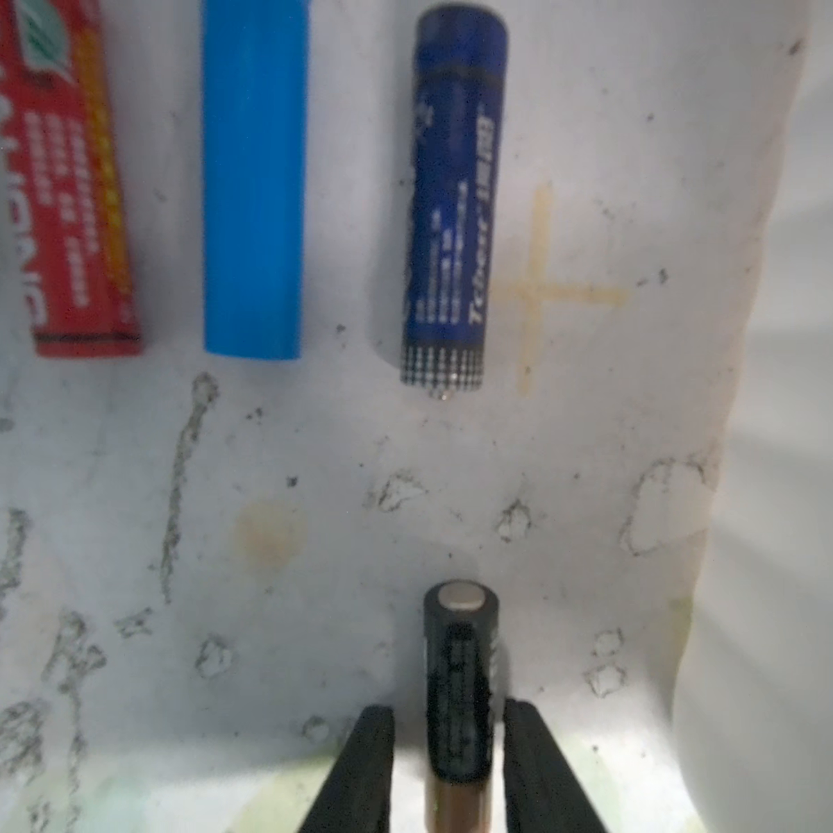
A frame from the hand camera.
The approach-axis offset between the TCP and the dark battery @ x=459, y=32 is 14 mm.
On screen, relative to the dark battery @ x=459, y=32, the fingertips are lower.
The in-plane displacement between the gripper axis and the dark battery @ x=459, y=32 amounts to 1 mm to the right and 105 mm up.
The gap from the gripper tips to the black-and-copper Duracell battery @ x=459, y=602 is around 26 mm.
